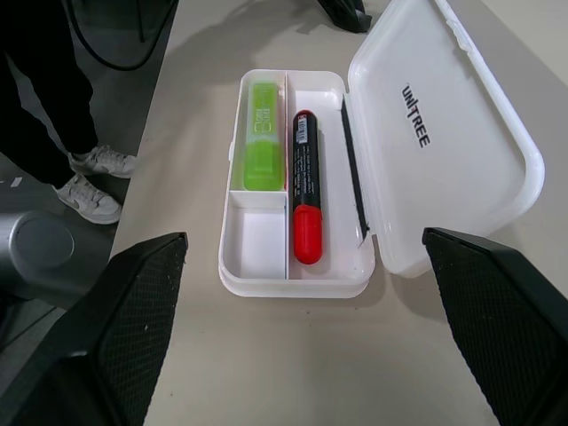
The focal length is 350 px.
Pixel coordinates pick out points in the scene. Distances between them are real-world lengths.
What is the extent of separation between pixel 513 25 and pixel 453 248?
0.418m

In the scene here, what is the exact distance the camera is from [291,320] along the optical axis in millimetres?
190

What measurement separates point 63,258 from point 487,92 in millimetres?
395

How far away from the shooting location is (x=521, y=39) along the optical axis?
362 millimetres

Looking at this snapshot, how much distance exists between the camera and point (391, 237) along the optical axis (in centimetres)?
20.2

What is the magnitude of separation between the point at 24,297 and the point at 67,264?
0.048 m

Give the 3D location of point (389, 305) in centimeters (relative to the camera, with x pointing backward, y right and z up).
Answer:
(-19.5, 6.1, -5.1)

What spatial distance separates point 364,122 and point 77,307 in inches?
9.28

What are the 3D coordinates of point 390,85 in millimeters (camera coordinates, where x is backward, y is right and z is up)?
(-235, 75, 86)

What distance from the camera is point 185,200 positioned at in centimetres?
23.6

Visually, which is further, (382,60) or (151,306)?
(382,60)

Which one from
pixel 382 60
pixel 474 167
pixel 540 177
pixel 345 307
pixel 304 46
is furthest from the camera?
pixel 304 46

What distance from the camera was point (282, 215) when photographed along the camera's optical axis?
8.94 inches

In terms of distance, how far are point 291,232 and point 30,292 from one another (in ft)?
0.944

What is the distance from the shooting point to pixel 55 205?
3.393 ft

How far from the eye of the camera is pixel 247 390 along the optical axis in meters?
0.169

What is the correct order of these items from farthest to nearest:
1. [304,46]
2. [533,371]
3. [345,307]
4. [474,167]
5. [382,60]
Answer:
[304,46]
[382,60]
[345,307]
[474,167]
[533,371]

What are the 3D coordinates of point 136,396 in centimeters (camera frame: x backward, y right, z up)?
(-6.6, -2.7, -3.5)

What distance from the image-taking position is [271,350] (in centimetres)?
18.1

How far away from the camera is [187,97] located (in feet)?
0.981

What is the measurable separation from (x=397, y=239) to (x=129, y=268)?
0.161 meters

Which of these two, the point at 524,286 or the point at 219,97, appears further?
the point at 219,97

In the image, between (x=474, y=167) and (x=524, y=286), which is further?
(x=474, y=167)
